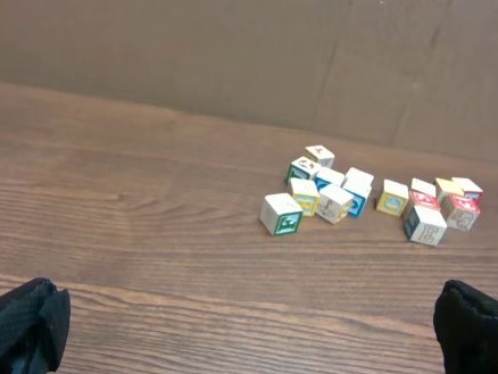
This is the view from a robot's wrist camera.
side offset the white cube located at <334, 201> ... 10.5 centimetres to the right
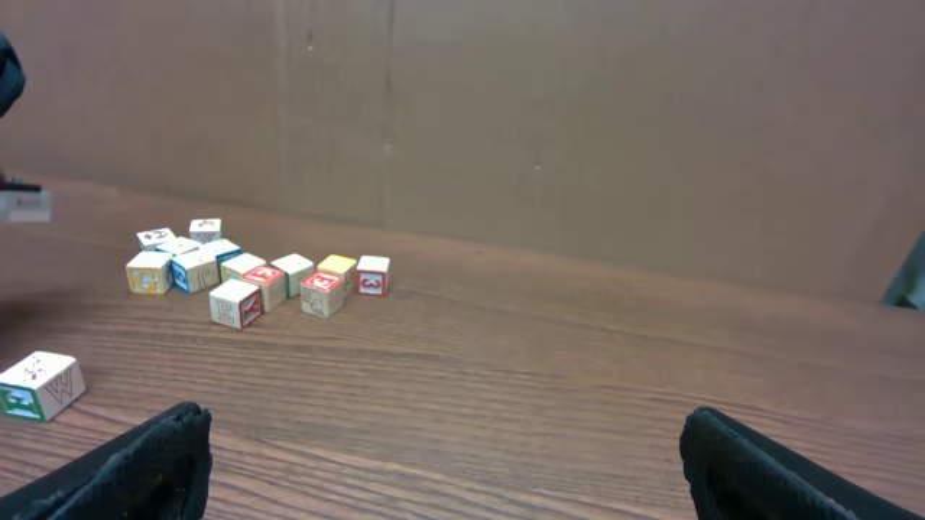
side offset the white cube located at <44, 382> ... 26.1 centimetres to the left
